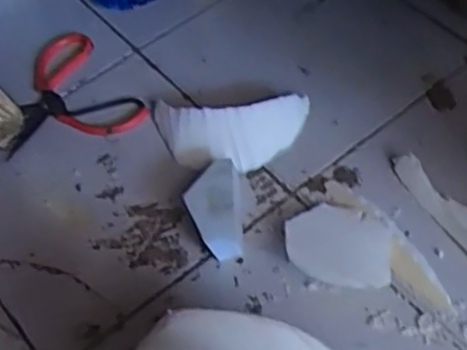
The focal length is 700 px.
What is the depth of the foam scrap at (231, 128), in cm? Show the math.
Edge pixels: (153, 119), (309, 110)
Real size: about 17.3 cm
Size in the image = sqrt((309 - 153)^2 + (119 - 110)^2) = 156 px
Depth = focal length * real size / size in the image = 700 * 17.3 / 156 = 77.6 cm
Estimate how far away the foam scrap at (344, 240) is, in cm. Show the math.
Edge pixels: (284, 244), (392, 244)
Real size: about 10.6 cm
Size in the image = 392 - 284 = 108 px
Depth = focal length * real size / size in the image = 700 * 10.6 / 108 = 68.7 cm
